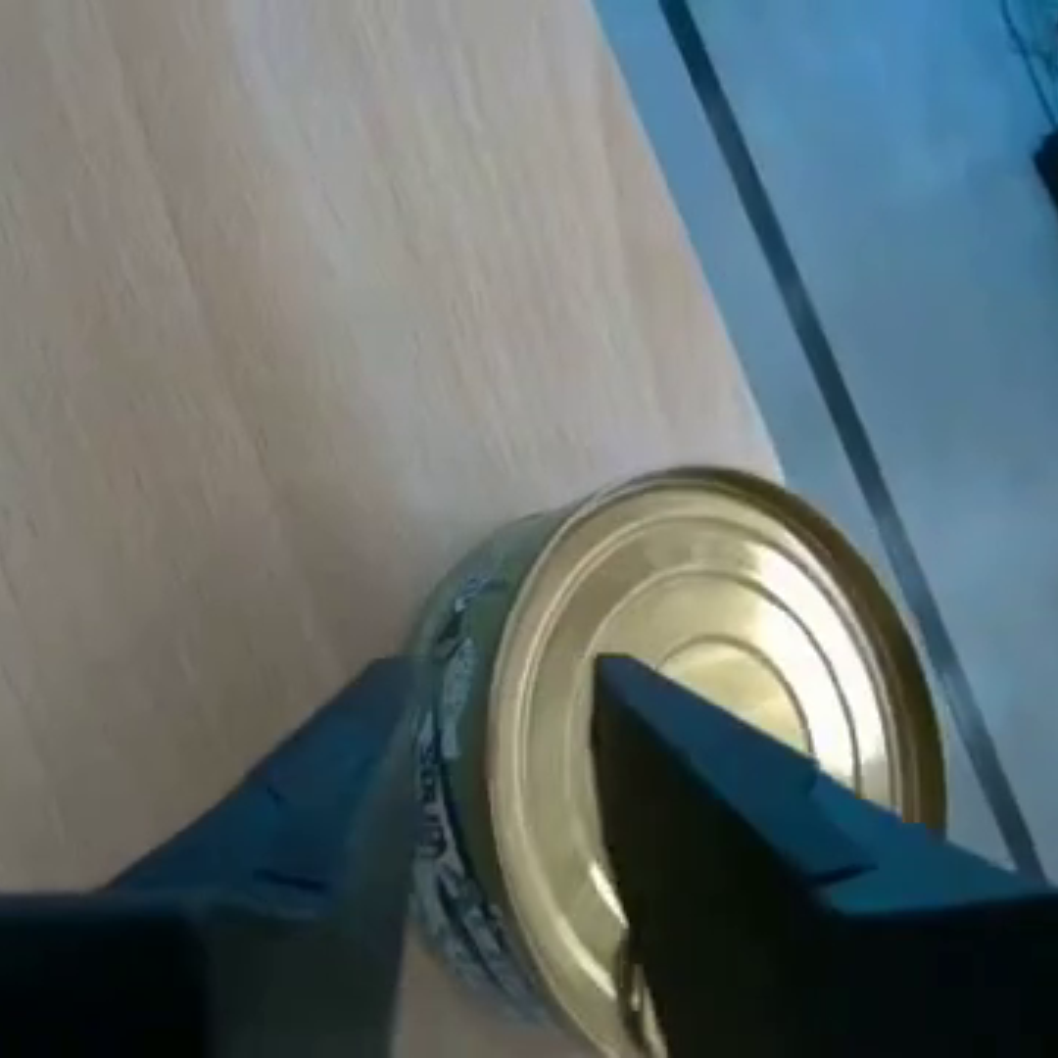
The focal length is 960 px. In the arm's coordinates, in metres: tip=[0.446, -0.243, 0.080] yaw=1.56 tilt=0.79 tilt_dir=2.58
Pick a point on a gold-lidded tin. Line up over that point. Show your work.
Gold-lidded tin: pixel (750, 642)
Where the gripper would land: (473, 702)
Error right in the image: about 0.048 m
Error up in the image: about 0.012 m
Image right, in the arm's axes = (cos(yaw), sin(yaw)) = (cos(1.56), sin(1.56)) = (0.011, 1.000)
Image up, in the arm's axes = (-sin(yaw), cos(yaw)) = (-1.000, 0.011)
Move = error right * image right + error up * image up = 0.048 * (0.011, 1.000) + 0.012 * (-1.000, 0.011) = (-0.011, 0.048) m
Goal = tip + move = (0.446, -0.243) + (-0.011, 0.048) = (0.435, -0.195) m
Distance to move = sqrt((-0.011)^2 + 0.048^2) = 0.049 m
Lined up already (within 0.02 m)? 0.049 >= 0.02, so no
